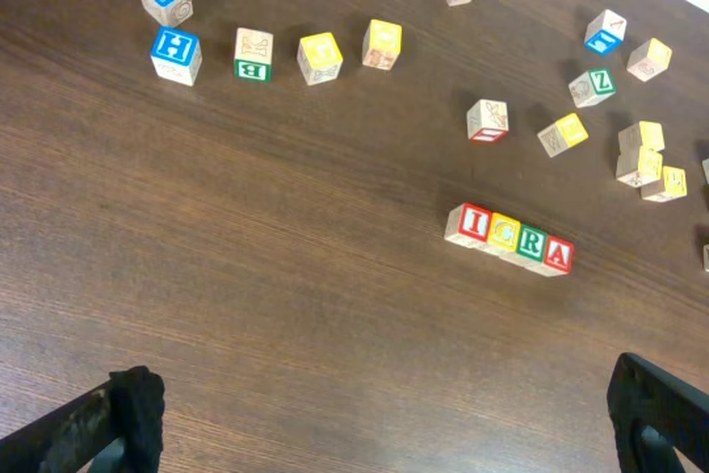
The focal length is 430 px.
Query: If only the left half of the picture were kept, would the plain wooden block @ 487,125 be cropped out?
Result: Yes
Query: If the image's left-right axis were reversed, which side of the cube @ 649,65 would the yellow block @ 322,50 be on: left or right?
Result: Right
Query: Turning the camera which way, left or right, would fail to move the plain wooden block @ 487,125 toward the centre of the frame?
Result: Left
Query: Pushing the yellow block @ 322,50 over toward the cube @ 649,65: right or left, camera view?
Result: Right
